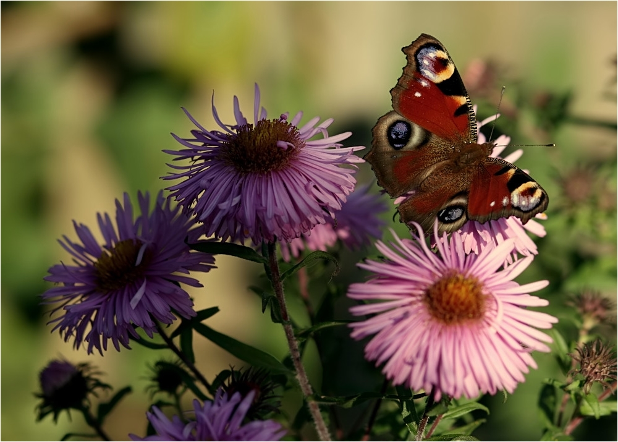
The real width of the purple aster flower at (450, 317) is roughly 3.8 cm.
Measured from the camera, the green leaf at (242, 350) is 18.3 cm away.
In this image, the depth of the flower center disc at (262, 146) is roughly 18.6 cm.
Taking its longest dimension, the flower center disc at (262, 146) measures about 1.8 cm.
